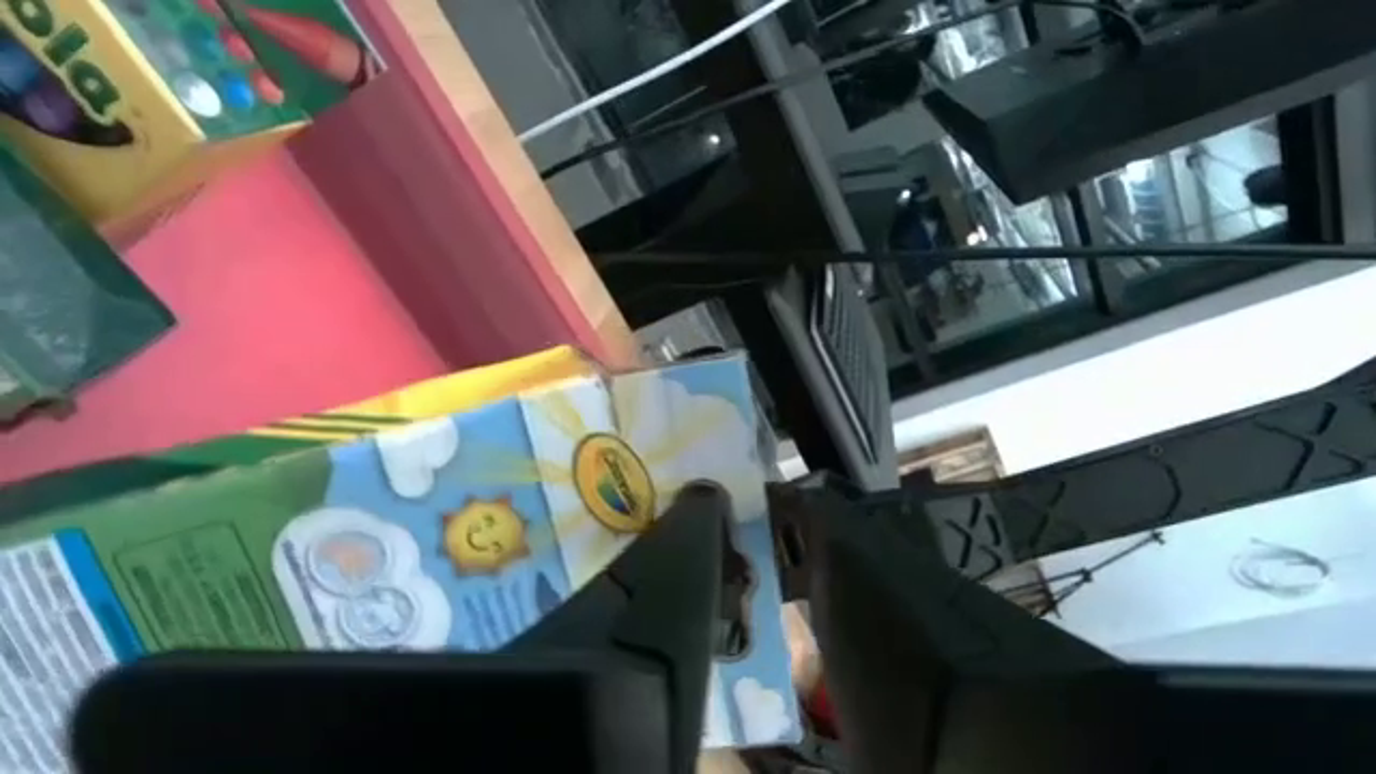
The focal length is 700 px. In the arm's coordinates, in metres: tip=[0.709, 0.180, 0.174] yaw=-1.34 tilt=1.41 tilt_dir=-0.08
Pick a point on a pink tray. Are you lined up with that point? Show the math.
Pink tray: at (256, 280)
Spot straight below the gripper: (135, 730)
Gap right in the image ≈ -0.046 m (as if seen from straight overhead; perspective puts the point's pixel right of the landing spot)
Gap up in the image ≈ 0.125 m
Image right, in the arm's axes = (cos(yaw), sin(yaw)) = (cos(-1.34), sin(-1.34)) = (0.229, -0.973)
Image up, in the arm's axes = (-sin(yaw), cos(yaw)) = (0.973, 0.229)
Move = gap right * image right + gap up * image up = -0.046 * (0.229, -0.973) + 0.125 * (0.973, 0.229) = (0.111, 0.073) m
Goal = tip + move = (0.709, 0.180) + (0.111, 0.073) = (0.820, 0.253) m
Length of the move = sqrt(0.111^2 + 0.073^2) = 0.133 m
Lined up (within 0.02 m)? 0.133 >= 0.02, so no
